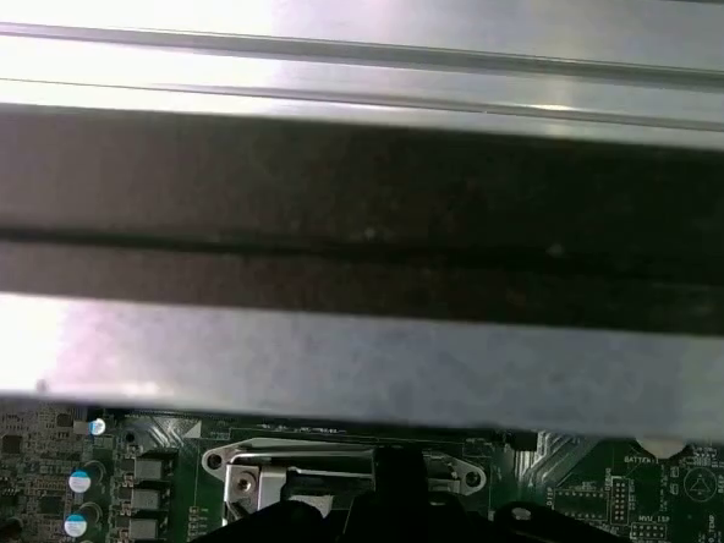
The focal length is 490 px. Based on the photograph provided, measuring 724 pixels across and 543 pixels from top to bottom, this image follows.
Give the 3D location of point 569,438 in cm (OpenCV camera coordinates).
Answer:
(7.6, 6.1, 17.5)

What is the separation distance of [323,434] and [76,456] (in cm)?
9.1

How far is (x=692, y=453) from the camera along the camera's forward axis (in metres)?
0.17

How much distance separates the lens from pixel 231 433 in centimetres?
17.6

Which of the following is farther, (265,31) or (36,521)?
(265,31)

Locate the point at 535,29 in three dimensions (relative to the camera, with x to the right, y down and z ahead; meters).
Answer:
(0.075, -0.104, 0.208)

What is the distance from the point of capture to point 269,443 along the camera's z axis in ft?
0.57

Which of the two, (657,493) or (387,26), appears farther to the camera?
(387,26)

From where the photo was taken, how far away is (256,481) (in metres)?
0.17

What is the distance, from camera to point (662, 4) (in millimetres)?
207

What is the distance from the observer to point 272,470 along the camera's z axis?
0.558ft

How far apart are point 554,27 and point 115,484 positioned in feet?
0.83

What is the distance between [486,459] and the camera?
176mm

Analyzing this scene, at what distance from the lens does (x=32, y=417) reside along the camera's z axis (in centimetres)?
17.7

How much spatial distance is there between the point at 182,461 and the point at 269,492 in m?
0.04

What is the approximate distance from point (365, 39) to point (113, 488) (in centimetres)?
20.3

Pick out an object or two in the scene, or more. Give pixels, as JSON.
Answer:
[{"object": "case wall", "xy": [369, 235]}]
